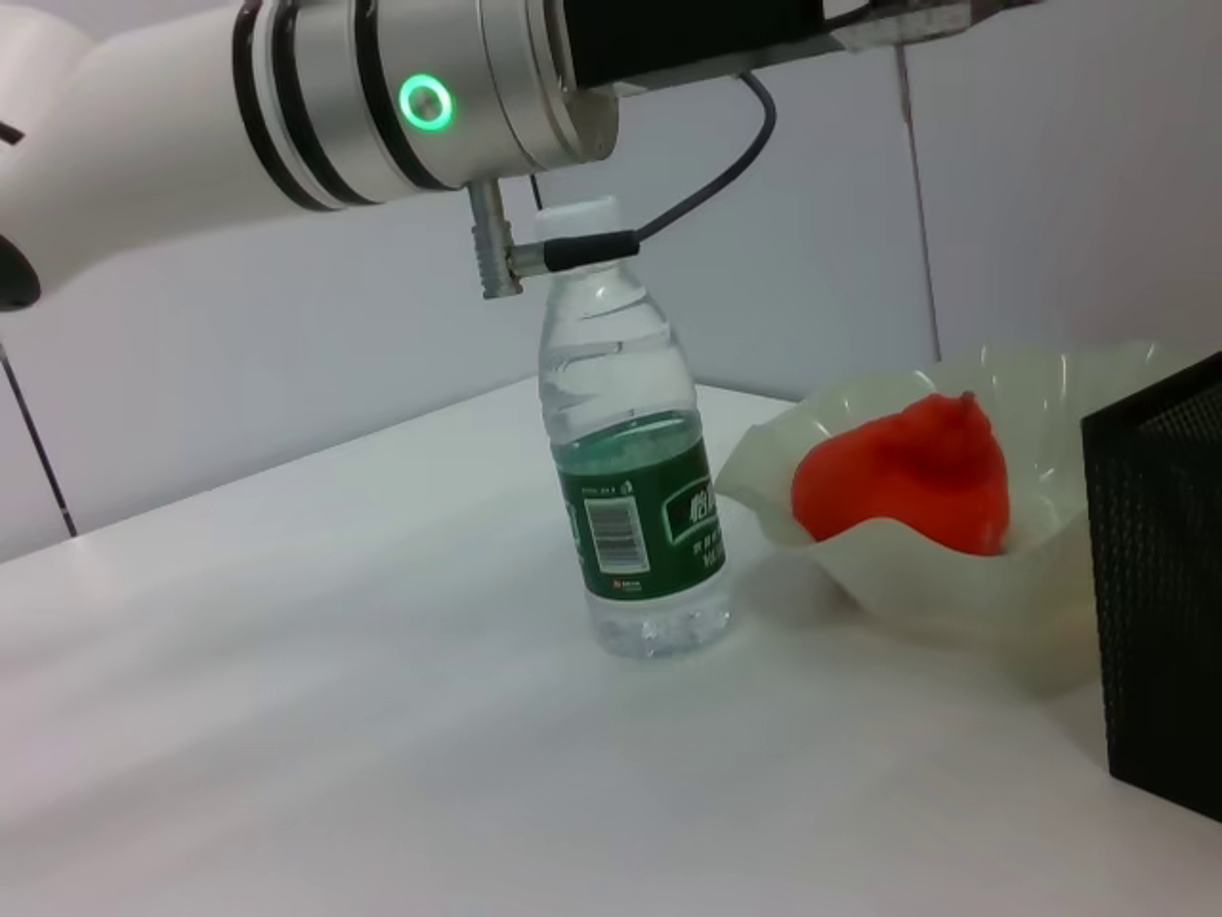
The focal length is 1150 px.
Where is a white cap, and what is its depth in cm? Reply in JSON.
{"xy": [592, 218], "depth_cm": 40.9}
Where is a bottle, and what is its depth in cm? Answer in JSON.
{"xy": [617, 390], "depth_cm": 42.2}
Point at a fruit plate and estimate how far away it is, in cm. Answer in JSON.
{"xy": [930, 591], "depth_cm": 40.3}
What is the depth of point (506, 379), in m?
0.932
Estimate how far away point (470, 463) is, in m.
0.756
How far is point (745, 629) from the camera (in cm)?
46.7
